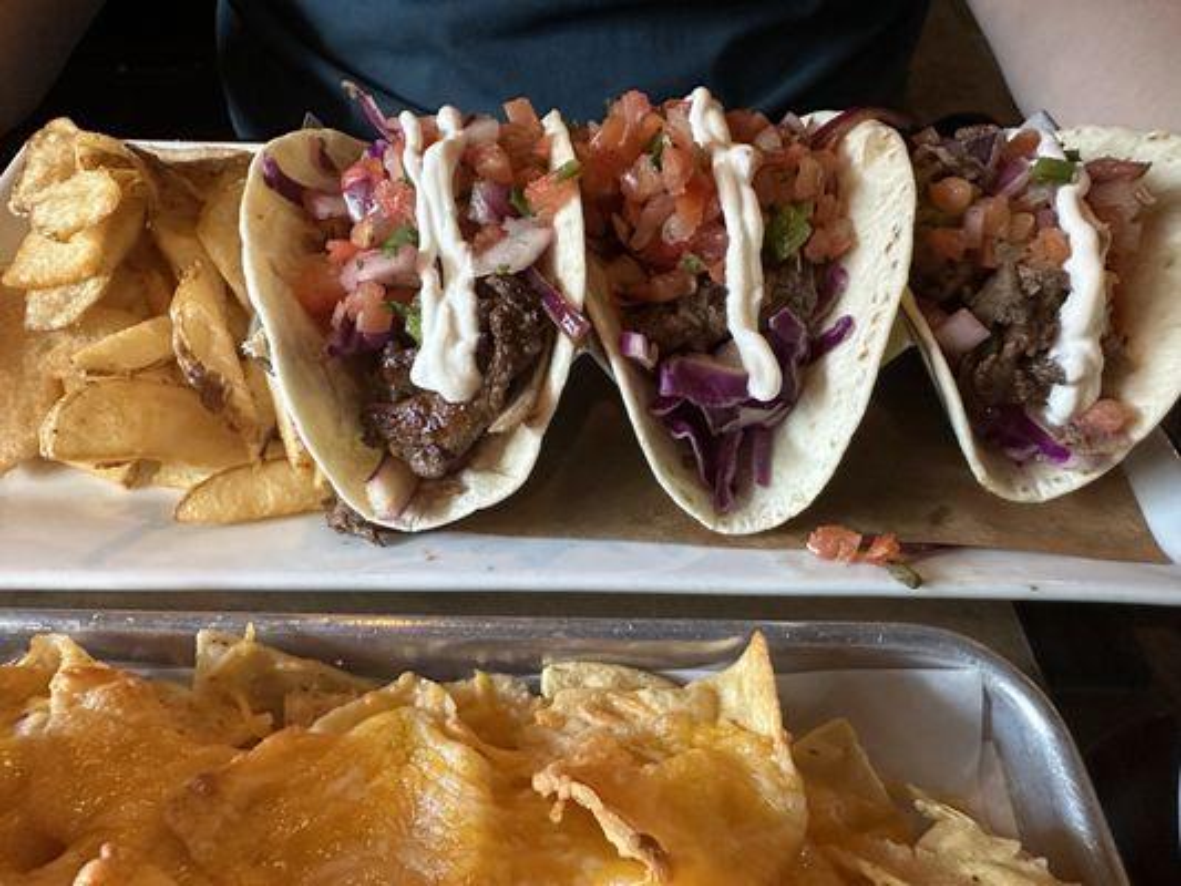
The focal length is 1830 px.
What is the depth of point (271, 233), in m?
0.557
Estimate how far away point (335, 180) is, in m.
0.585
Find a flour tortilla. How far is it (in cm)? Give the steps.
Location: (827, 377)
Edge pixels: (694, 514), (907, 156)
Apparent span = √((907 − 694)² + (514 − 156)²) = 417 px
Physical span ≈ 12.7 cm
Depth = focal length × physical span ÷ apparent span = 1830 × 12.7 ÷ 417 = 55.7 cm
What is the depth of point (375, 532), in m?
0.561
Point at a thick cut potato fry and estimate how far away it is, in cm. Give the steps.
Location: (138, 426)
Edge pixels: (45, 419), (238, 437)
Apparent span = √((238 − 45)² + (437 − 419)²) = 194 px
Physical span ≈ 5.9 cm
Depth = focal length × physical span ÷ apparent span = 1830 × 5.9 ÷ 194 = 55.7 cm
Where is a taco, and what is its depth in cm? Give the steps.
Location: (419, 302)
Edge pixels: (415, 116), (419, 528)
Apparent span = √((419 − 415)² + (528 − 116)²) = 412 px
Physical span ≈ 12.4 cm
Depth = focal length × physical span ÷ apparent span = 1830 × 12.4 ÷ 412 = 55.1 cm
